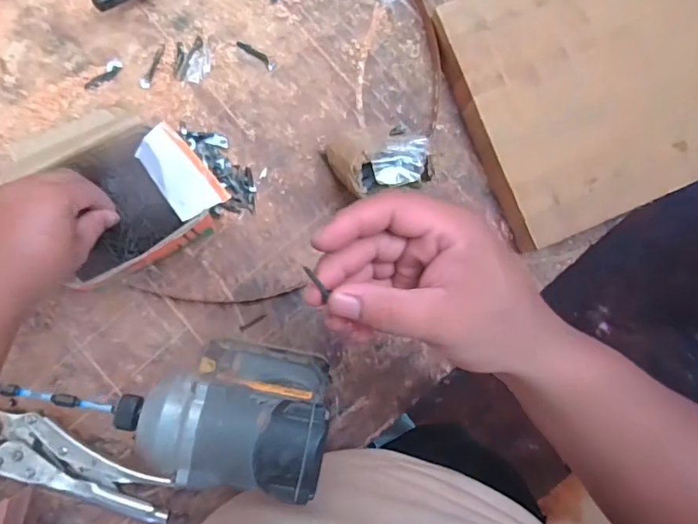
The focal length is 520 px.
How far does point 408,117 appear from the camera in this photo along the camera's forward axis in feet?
1.783

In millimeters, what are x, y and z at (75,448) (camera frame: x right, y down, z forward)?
(-251, 173, 478)

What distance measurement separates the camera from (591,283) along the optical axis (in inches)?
56.26

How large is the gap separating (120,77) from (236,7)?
0.444 feet

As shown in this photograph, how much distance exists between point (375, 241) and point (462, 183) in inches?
11.82

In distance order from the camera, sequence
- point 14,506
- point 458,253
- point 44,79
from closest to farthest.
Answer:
point 458,253
point 14,506
point 44,79

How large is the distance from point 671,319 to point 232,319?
1422 mm

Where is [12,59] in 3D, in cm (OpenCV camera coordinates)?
(-32.5, -19.5, 52.0)

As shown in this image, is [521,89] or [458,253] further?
[521,89]

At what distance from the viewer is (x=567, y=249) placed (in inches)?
21.53

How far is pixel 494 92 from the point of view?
51.0 centimetres

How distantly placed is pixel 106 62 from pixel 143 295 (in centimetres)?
23.2

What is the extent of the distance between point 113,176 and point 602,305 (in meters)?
1.331

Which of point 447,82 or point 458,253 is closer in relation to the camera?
point 458,253

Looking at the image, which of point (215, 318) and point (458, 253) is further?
point (215, 318)

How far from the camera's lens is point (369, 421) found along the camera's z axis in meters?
0.511

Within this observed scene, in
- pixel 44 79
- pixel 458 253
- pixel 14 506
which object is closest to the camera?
pixel 458 253

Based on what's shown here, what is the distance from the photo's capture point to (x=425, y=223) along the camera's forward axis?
0.843ft

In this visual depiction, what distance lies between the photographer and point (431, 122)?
542 millimetres

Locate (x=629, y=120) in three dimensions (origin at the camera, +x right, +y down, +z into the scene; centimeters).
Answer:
(28.5, -14.3, 53.4)

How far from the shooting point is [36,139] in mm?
505

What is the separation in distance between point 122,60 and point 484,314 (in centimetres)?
45.6

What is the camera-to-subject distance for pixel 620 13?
1.724 ft
